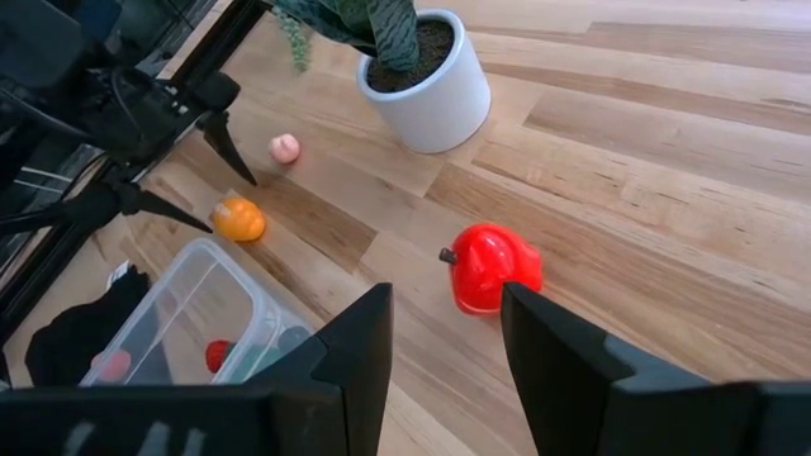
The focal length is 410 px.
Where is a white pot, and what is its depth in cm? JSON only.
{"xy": [435, 113], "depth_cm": 32.3}
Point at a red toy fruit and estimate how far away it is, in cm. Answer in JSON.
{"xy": [491, 257], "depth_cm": 24.6}
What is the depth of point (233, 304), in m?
0.40
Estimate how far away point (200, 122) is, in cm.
39.9
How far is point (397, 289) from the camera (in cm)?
32.7
